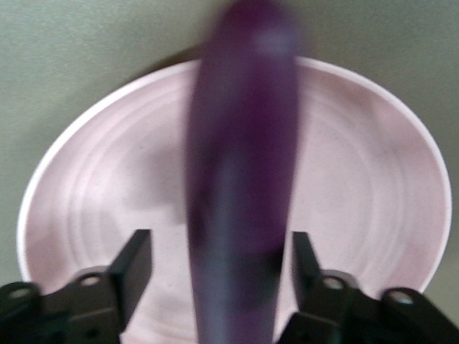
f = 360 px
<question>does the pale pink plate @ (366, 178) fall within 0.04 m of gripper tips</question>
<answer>no</answer>
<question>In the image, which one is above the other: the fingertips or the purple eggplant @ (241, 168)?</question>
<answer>the purple eggplant @ (241, 168)</answer>
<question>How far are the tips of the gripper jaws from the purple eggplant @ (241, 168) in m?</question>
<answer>approximately 0.055 m</answer>
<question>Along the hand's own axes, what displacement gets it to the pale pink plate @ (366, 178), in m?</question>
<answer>right: 0.072 m, up: 0.035 m and forward: 0.018 m</answer>
